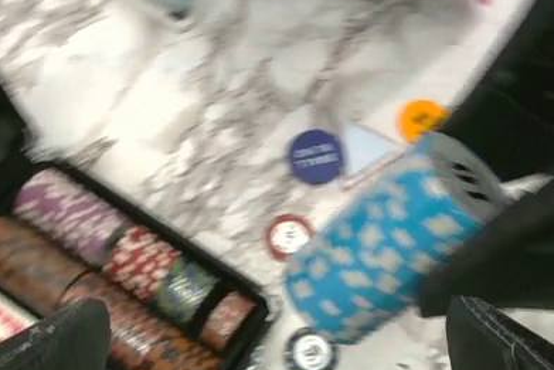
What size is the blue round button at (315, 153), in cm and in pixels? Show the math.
Actual size ≈ 4.7 cm
Edge pixels: (315, 129), (315, 183)
Apparent size = 183 − 129 = 54 px
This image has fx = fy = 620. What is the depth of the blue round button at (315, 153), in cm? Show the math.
Distance from the camera = focal length × actual size / apparent size = 620 × 4.7 / 54 = 54.0 cm
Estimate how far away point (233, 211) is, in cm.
48.3
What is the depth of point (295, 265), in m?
0.205
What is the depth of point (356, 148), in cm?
51.7
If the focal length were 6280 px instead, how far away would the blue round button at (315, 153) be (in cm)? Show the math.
Distance from the camera = focal length × actual size / apparent size = 6280 × 4.7 / 54 = 546.6 cm
